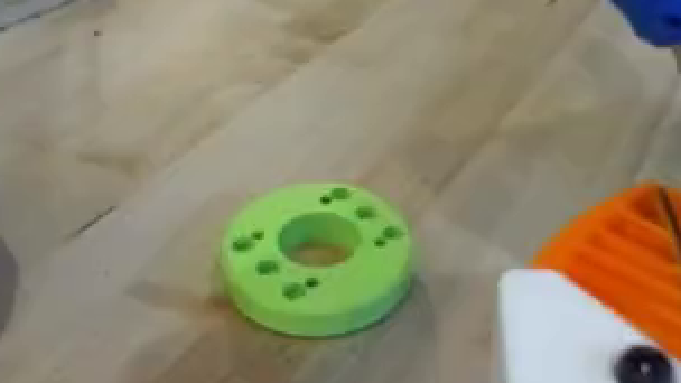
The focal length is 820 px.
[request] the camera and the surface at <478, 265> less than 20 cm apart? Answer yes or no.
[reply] No
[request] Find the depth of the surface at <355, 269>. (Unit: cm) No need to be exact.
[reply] That's 37 cm.
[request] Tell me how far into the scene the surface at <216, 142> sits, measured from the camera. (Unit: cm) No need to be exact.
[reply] Roughly 48 cm from the viewpoint.
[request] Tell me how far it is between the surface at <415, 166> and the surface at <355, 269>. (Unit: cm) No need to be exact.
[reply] It's about 11 cm.
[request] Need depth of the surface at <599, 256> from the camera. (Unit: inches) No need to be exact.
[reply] 5 in.
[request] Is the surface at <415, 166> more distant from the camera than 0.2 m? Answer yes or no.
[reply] Yes
